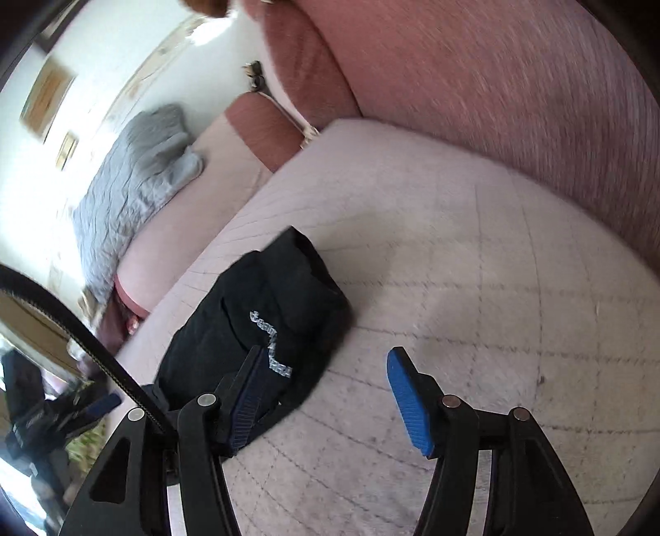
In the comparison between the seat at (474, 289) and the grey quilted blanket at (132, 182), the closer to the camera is the seat.
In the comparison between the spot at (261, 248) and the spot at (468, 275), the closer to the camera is the spot at (468, 275).
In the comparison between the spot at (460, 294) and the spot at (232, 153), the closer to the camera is the spot at (460, 294).
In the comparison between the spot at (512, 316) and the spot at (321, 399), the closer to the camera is the spot at (512, 316).
